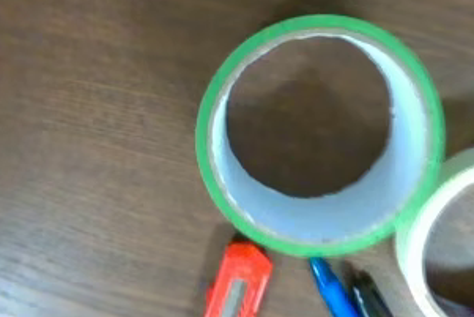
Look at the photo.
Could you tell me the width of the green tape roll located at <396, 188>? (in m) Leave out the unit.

0.089

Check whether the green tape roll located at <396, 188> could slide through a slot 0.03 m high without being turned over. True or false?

False.

